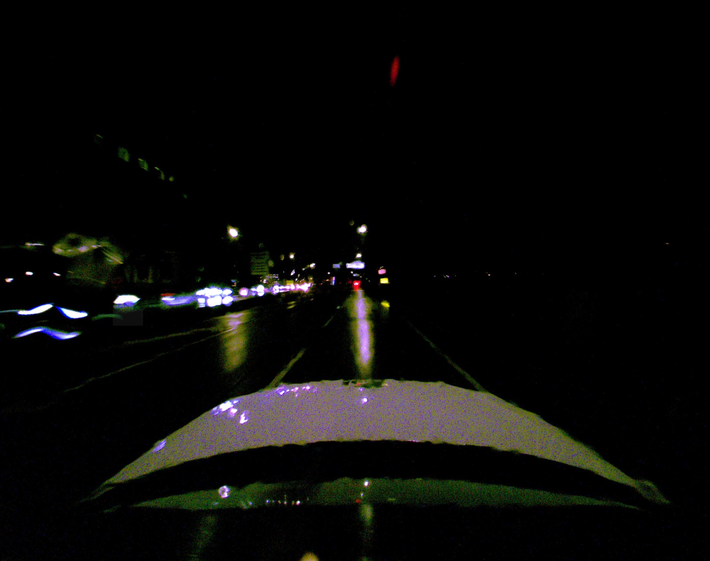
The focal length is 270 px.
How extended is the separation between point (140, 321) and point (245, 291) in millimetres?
12171

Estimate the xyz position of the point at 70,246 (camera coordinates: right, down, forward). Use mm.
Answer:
(-21276, -2382, 19527)

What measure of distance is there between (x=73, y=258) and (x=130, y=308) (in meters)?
44.4

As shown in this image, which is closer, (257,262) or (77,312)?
(77,312)

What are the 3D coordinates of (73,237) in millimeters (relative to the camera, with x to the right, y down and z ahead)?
(-21096, -3000, 19552)

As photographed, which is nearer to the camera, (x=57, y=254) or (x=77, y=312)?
(x=77, y=312)

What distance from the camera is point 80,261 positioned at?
43.5 m

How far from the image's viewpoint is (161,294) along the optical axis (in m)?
21.1

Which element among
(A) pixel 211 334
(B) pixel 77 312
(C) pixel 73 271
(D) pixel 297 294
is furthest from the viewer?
(C) pixel 73 271

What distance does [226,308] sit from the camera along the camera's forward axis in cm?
1446

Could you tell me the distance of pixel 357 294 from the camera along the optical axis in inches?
2920

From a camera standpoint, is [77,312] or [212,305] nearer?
[77,312]

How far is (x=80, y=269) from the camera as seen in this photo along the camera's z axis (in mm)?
43432

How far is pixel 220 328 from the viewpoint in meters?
9.05

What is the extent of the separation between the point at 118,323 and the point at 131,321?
55 cm

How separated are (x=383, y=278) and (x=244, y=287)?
17274 millimetres

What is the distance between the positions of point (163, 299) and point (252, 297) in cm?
670

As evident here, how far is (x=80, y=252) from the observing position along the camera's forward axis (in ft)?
142

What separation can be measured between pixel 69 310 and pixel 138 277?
131 ft

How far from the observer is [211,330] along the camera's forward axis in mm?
8601

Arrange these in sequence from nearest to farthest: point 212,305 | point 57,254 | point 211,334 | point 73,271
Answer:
point 211,334 < point 212,305 < point 57,254 < point 73,271

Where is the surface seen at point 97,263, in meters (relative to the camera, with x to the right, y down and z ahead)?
(-42.93, -2.45, 43.40)

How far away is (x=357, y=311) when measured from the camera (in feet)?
242
